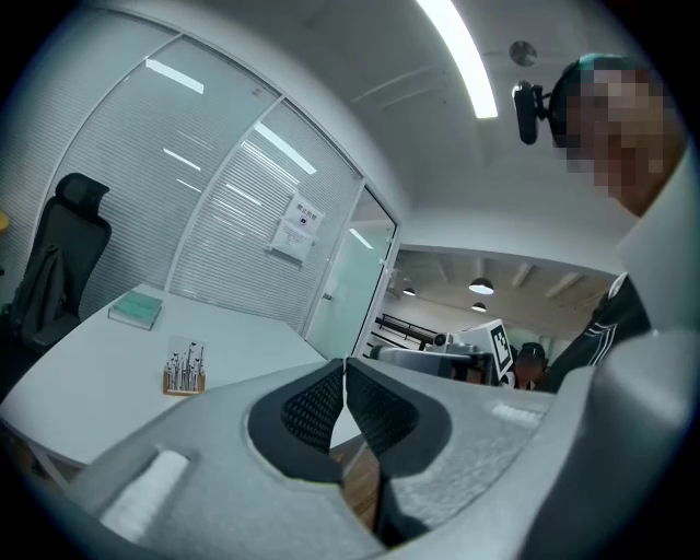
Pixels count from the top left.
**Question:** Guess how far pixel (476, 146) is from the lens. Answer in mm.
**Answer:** 1607 mm

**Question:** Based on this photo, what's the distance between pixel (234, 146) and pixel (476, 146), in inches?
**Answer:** 113.2 in

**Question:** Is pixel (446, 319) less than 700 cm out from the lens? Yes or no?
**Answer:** yes

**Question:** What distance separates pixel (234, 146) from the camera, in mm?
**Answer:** 801 mm

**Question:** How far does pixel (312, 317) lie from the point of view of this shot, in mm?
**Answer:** 1466 mm

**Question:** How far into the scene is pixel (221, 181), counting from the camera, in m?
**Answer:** 0.814 m

